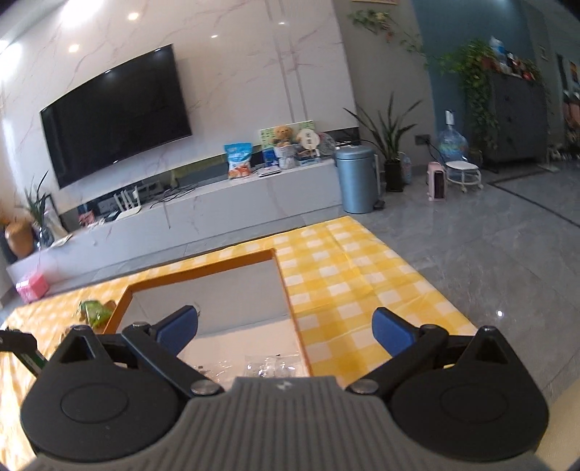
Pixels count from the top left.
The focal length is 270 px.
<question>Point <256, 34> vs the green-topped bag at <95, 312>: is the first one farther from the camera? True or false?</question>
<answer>true</answer>
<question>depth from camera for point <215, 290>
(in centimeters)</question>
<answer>33.8</answer>
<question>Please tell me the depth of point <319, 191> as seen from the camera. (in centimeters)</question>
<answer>172.3</answer>
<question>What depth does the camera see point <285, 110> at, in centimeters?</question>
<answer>171.0</answer>
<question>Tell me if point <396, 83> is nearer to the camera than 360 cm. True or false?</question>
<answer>true</answer>
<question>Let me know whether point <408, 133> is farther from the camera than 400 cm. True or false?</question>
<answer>false</answer>
